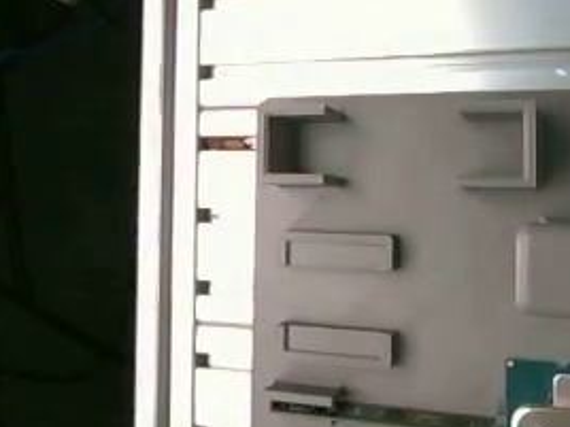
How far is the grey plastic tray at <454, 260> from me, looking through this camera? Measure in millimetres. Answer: 402 millimetres from the camera.
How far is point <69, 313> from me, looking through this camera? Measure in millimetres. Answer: 1223 millimetres from the camera.
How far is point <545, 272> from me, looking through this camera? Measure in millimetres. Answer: 270 millimetres from the camera.
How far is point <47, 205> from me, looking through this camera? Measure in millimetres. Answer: 1234 millimetres from the camera.
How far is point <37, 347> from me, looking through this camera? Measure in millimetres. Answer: 1237 millimetres from the camera.
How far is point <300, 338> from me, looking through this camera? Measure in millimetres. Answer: 412 millimetres from the camera.
